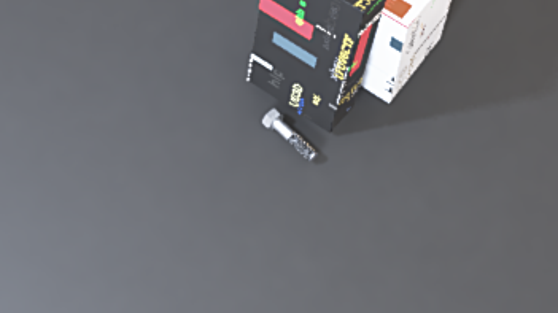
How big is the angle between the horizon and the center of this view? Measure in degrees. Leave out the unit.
63
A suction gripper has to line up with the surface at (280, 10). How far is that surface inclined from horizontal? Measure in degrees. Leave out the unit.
79
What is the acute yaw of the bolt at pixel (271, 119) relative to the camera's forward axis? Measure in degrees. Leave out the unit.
46
